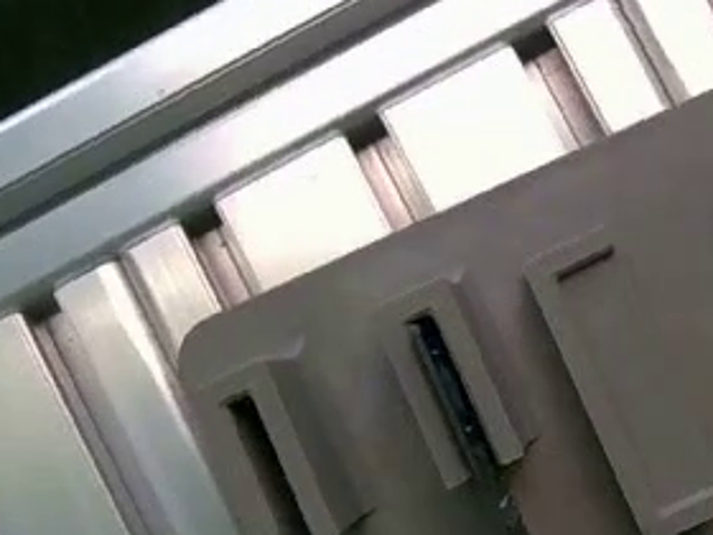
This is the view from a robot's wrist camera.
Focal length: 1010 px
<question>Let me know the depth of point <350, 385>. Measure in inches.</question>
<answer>8 inches</answer>
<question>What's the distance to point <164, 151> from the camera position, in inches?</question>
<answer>9 inches</answer>
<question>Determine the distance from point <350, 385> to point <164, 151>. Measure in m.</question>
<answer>0.06 meters</answer>
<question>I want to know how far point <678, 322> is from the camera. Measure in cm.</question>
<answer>19 centimeters</answer>
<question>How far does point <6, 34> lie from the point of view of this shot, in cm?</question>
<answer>113 centimeters</answer>
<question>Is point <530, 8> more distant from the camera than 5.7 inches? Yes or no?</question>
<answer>yes</answer>
